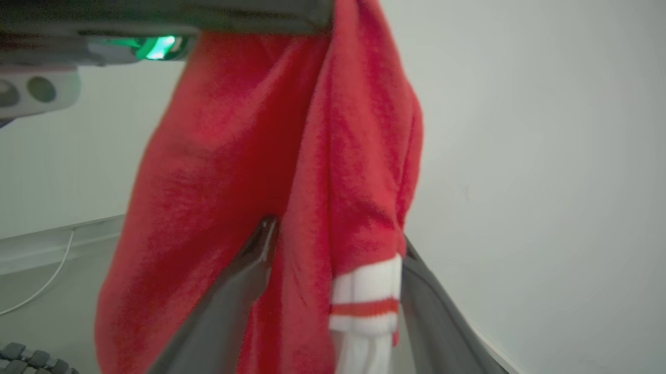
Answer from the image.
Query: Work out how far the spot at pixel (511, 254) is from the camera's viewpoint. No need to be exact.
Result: It's about 49 cm away.
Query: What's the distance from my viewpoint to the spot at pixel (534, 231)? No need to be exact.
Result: Depth: 46 cm.
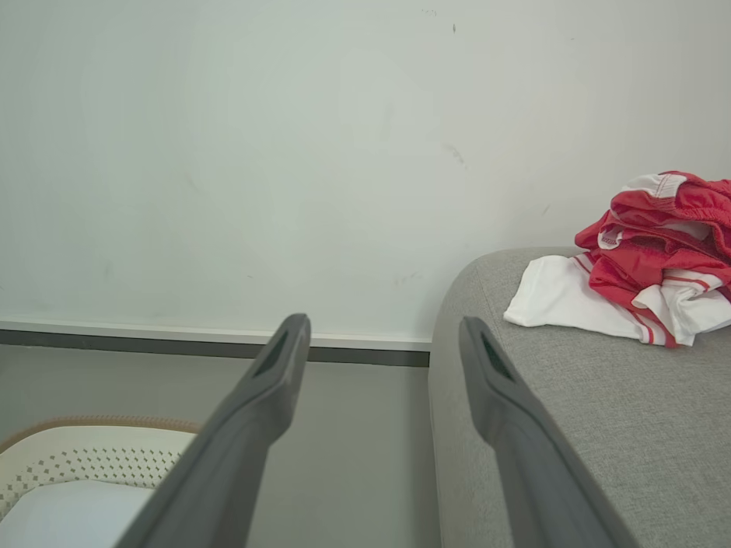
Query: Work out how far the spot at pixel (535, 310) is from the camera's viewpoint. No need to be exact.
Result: It's about 36 cm away.
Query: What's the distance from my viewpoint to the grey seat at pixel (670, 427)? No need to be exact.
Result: Depth: 23 cm.
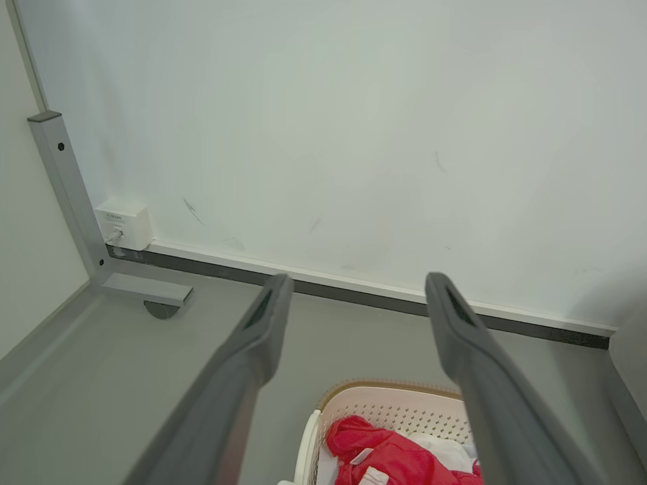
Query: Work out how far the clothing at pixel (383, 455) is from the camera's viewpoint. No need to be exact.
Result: It's about 41 cm away.
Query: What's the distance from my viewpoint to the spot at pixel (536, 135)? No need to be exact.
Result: Depth: 51 cm.
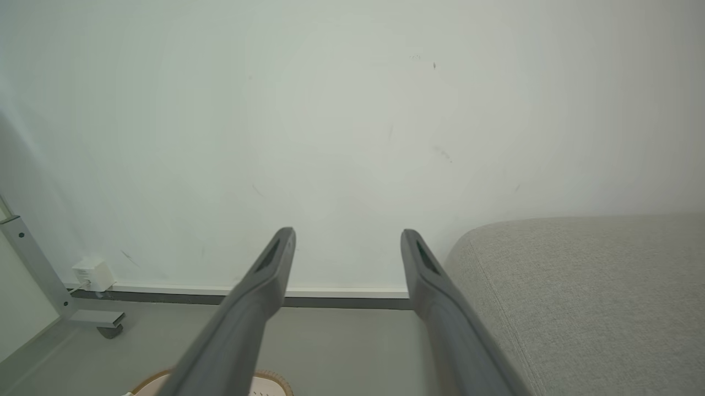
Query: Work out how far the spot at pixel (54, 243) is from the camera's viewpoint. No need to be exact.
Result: It's about 81 cm away.
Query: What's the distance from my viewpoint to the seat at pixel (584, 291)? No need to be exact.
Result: Depth: 28 cm.
